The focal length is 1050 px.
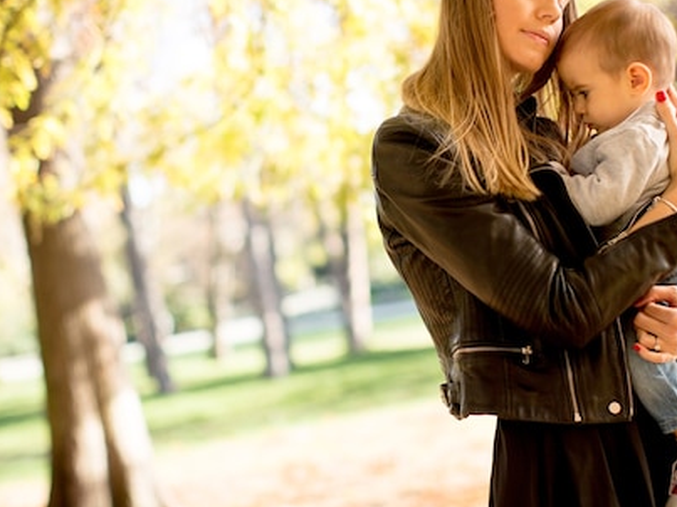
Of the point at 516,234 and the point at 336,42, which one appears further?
the point at 336,42

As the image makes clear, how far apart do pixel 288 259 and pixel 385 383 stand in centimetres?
2541

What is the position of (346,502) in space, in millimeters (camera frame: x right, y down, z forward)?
(69, 1963, 8339)

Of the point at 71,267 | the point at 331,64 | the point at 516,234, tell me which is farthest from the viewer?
the point at 71,267

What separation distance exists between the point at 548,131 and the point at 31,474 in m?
11.0

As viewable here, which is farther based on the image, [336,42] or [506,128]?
[336,42]

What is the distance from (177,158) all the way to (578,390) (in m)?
5.25

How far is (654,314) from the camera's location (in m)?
2.03

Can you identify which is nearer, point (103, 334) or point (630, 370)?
point (630, 370)

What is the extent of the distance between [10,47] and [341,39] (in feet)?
6.27

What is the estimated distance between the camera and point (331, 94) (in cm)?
585

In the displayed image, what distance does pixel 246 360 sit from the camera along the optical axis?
2602 cm

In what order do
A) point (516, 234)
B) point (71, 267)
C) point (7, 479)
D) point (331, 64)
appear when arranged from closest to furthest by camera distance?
point (516, 234) → point (331, 64) → point (71, 267) → point (7, 479)

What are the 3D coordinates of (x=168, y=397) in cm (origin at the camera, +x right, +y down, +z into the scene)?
(-299, 253, 1879)

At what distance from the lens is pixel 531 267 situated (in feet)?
6.24

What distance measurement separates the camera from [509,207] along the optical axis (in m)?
2.02

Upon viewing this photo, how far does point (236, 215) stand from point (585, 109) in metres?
25.2

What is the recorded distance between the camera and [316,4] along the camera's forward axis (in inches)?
245

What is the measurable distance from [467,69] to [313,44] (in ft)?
12.1

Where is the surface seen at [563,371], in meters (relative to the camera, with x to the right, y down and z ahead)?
(0.43, 0.23, 2.01)

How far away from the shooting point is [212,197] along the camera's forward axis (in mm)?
7514

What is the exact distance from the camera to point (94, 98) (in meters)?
6.00

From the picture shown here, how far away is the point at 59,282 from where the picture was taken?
742 cm
